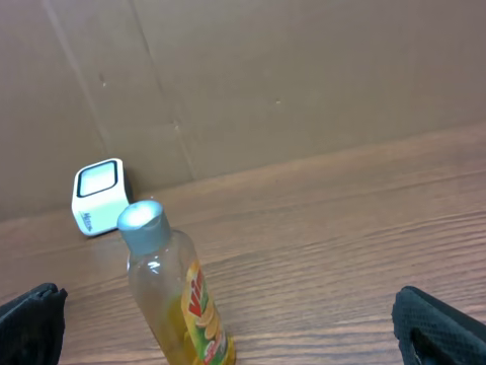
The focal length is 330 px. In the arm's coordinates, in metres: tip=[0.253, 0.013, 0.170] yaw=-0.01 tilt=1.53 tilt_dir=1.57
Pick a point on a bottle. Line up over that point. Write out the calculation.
Bottle: pixel (173, 298)
Spot straight below the gripper: below the picture
Offset right in the picture: about -0.066 m
Offset up in the picture: about 0.093 m
Picture right, in the arm's axes = (cos(yaw), sin(yaw)) = (cos(-0.01), sin(-0.01)) = (1.000, -0.010)
Picture up, in the arm's axes = (-sin(yaw), cos(yaw)) = (0.010, 1.000)
Move = offset right * picture right + offset up * picture up = -0.066 * (1.000, -0.010) + 0.093 * (0.010, 1.000) = (-0.065, 0.094) m
Goal = tip + move = (0.253, 0.013) + (-0.065, 0.094) = (0.188, 0.107) m
Length of the move = sqrt((-0.065)^2 + 0.094^2) = 0.114 m
Lined up already (within 0.02 m)? 0.114 >= 0.02, so no
